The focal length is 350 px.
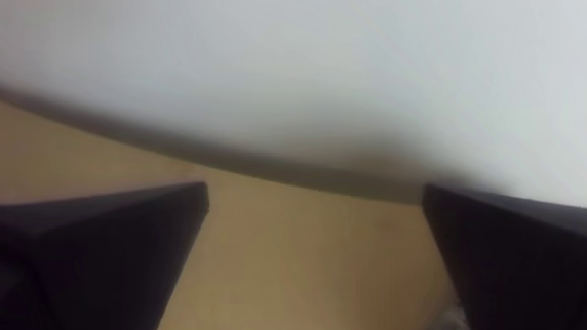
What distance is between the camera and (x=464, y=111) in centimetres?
48.5

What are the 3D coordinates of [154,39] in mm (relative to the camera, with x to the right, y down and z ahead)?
(-236, -200, 528)

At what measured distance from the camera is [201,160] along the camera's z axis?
0.71 metres

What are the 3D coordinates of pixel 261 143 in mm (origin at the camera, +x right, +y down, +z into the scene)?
(-58, -37, 631)

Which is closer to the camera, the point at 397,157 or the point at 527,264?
the point at 527,264

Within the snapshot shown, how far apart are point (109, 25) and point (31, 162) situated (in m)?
0.28

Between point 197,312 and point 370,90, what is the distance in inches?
14.98

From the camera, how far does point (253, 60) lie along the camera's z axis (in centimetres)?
51.4

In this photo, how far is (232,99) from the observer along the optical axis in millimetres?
576

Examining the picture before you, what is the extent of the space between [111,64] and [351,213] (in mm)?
509

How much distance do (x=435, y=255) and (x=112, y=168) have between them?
47.8 cm

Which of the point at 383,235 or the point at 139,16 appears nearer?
the point at 383,235

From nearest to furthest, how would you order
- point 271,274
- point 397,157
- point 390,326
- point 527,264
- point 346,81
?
point 527,264 → point 390,326 → point 271,274 → point 346,81 → point 397,157

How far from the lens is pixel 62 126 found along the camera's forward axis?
22.02 inches

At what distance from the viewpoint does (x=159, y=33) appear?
518 mm

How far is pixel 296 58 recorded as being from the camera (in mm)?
495

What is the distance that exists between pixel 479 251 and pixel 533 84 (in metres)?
0.48

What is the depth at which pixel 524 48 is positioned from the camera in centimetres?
38.9

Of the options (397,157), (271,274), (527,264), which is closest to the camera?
(527,264)

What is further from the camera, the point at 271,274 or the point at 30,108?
the point at 30,108

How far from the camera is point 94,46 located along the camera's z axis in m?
0.57

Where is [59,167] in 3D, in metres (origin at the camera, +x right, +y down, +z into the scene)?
(-0.387, 0.022, 0.491)

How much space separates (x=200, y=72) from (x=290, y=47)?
0.17 meters
